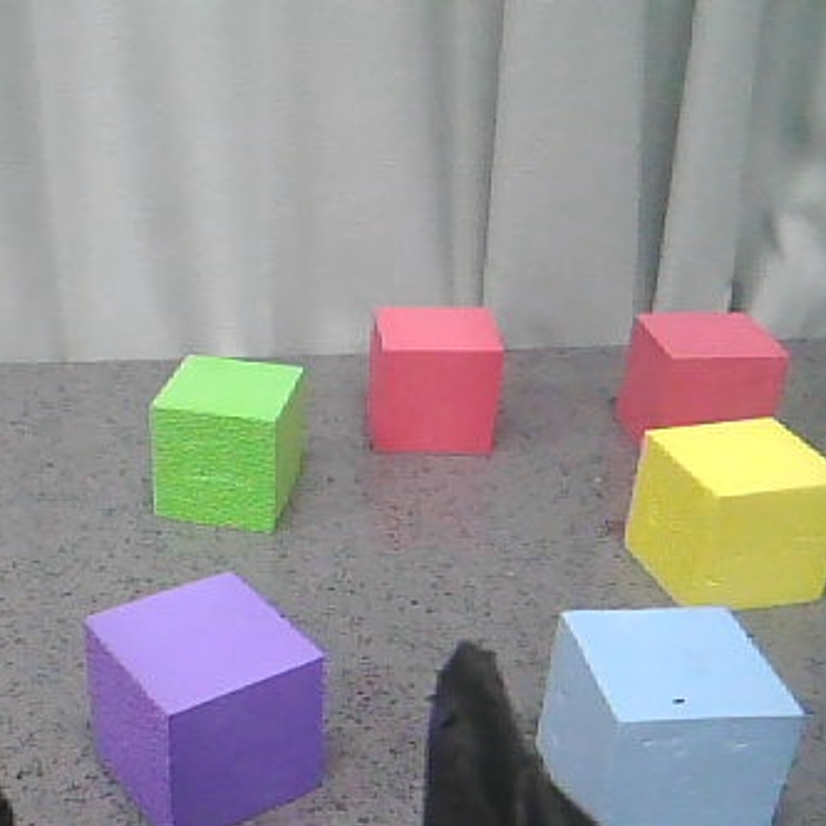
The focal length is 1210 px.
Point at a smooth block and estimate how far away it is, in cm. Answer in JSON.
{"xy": [668, 725], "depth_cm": 37.3}
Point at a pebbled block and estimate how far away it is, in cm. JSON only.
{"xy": [226, 420], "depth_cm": 55.0}
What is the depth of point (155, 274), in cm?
73.0
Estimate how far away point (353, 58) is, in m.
0.669
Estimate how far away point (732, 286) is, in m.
0.775
